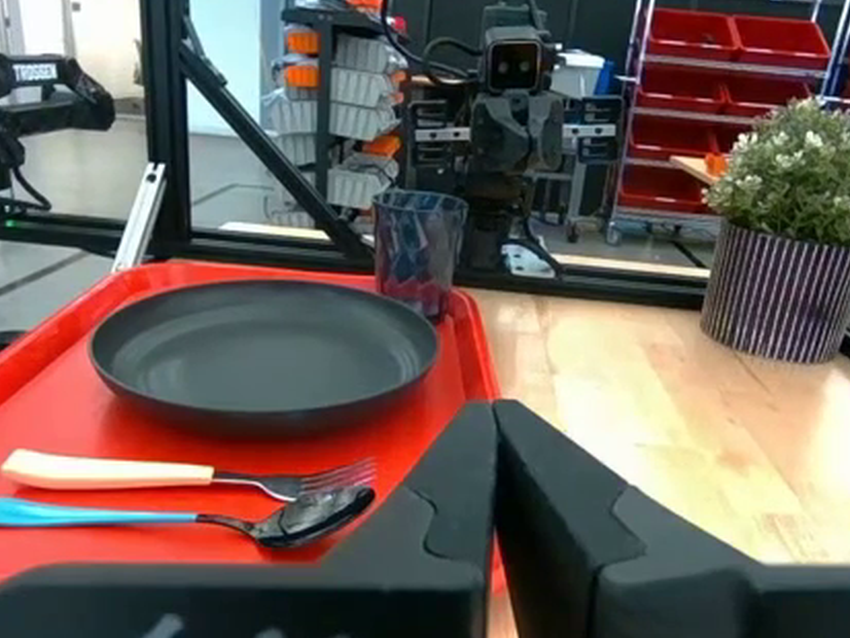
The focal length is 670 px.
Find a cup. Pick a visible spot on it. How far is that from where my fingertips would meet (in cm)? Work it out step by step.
Where the fingertips would meet: pixel (488, 423), depth ≈ 10.9 cm
Cup: pixel (422, 250), depth ≈ 58.5 cm
Ahead = object depth - fingertip depth = 58.5 - 10.9 = 47.6 cm
Right of the fingertips ≈ -1.1 cm
Down from the fingertips ≈ -7.2 cm
Total distance = √(ahead² + right² + down²) = √(47.6² + (-1.1)² + (-7.2)²) = 48.2 cm
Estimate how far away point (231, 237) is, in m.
0.793
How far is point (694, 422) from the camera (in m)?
0.488
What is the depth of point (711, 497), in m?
0.401
